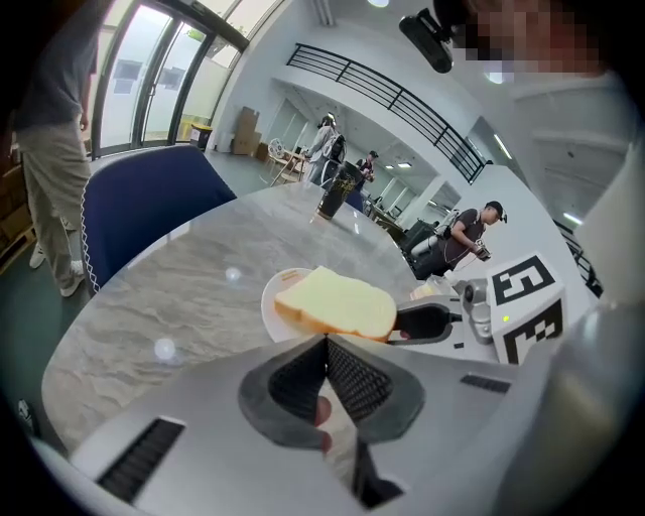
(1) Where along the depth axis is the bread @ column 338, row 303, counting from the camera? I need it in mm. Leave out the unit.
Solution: 161
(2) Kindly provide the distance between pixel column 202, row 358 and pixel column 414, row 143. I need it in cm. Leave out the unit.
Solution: 462.0
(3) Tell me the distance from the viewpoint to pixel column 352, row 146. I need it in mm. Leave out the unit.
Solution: 4848
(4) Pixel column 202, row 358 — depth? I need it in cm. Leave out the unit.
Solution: 10.3
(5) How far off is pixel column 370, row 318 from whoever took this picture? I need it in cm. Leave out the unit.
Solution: 15.2
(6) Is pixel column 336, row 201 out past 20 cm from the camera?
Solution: yes
